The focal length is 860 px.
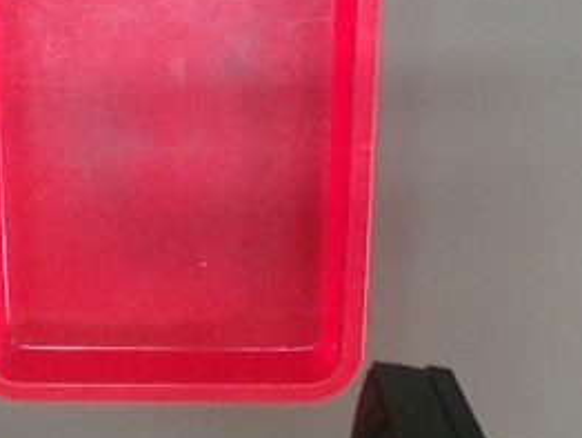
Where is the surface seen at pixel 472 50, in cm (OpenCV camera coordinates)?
(11.7, -11.0, 55.7)

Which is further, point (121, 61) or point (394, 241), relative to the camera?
point (394, 241)

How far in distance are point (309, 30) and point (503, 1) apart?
0.12 m

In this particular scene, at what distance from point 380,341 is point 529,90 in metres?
0.20

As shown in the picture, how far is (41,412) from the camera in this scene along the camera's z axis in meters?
0.61

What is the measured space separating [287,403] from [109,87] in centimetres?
25.5

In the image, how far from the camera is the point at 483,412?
641mm

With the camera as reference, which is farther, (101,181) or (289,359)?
(289,359)

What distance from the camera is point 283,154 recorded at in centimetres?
56.9

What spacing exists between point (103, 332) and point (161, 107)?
0.16 metres

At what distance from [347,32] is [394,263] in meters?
0.16

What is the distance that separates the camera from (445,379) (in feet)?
0.81

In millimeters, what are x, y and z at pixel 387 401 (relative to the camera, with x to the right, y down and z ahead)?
(25, 47, 235)

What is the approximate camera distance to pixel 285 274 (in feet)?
1.96

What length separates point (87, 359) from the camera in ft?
1.95

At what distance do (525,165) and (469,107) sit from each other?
0.06 metres

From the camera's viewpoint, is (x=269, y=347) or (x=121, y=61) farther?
(x=269, y=347)

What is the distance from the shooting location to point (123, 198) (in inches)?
22.46

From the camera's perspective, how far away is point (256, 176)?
1.878 ft

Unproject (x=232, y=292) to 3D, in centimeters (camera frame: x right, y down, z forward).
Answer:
(-4.1, 4.9, 59.7)

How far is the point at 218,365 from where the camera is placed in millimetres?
599
